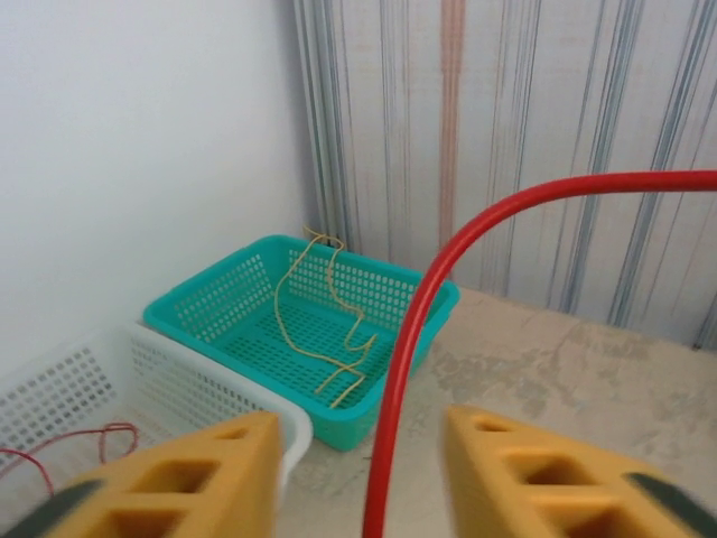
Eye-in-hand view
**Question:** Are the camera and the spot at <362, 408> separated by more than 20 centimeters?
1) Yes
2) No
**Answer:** 1)

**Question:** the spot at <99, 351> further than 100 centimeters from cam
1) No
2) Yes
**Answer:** 1)

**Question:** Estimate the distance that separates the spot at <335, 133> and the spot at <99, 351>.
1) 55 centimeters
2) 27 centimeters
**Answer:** 1)

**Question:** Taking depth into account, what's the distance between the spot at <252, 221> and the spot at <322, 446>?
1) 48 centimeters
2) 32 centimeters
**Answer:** 1)

